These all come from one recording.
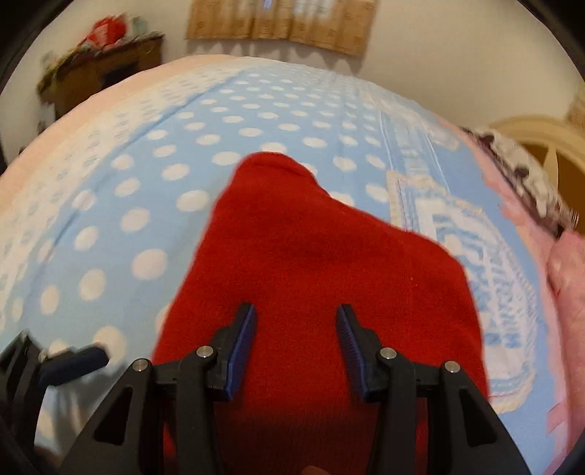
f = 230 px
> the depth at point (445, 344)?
It's roughly 11.9 centimeters from the lens.
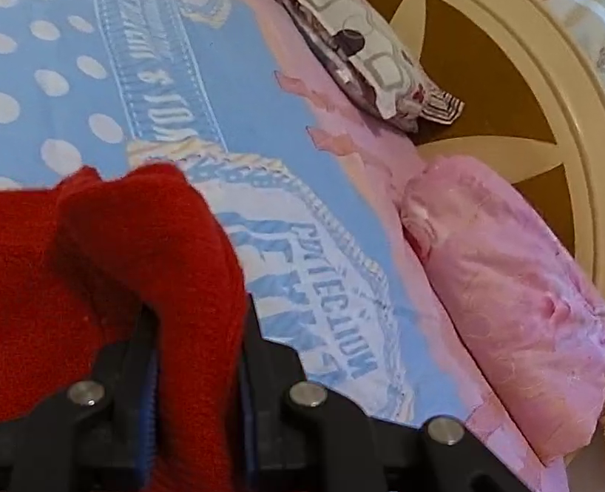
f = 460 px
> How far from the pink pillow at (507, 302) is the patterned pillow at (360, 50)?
Somewhere around 51.7 centimeters.
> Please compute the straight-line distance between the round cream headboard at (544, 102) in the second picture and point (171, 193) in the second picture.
Around 97.9 centimeters.
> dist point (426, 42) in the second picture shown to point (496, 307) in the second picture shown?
Straight line: 70.9 centimeters.
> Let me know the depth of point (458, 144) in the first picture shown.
Somewhere near 49.5 centimeters.
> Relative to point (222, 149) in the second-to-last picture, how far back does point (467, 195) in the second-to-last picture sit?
I'd say 7.6 centimeters.
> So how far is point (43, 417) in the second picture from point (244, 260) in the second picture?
I get 25.0 centimeters.
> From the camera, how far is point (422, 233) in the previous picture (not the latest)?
Roughly 20.5 centimeters from the viewpoint.
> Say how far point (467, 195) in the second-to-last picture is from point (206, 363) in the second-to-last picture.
Somewhere around 42.0 centimeters.
